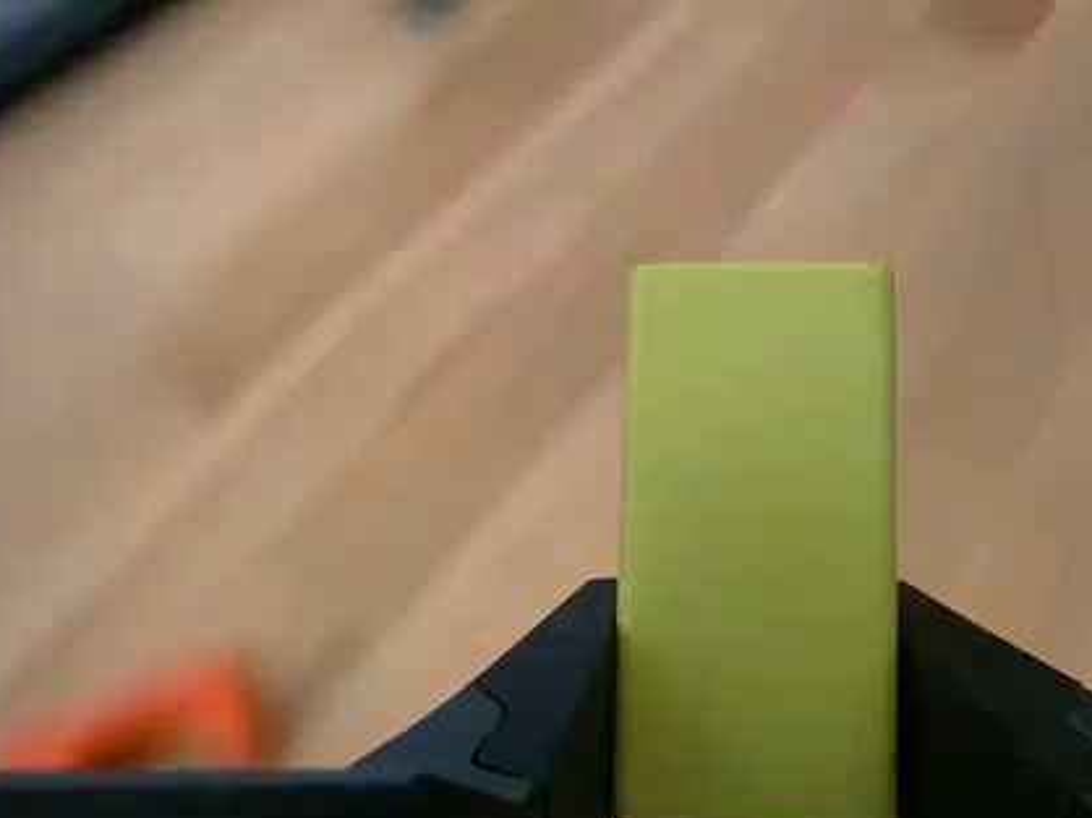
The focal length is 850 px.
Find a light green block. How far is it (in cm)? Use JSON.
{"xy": [756, 544], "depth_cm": 8.7}
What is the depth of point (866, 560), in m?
0.087
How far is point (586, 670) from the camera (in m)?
0.078
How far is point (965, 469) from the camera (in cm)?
31.5
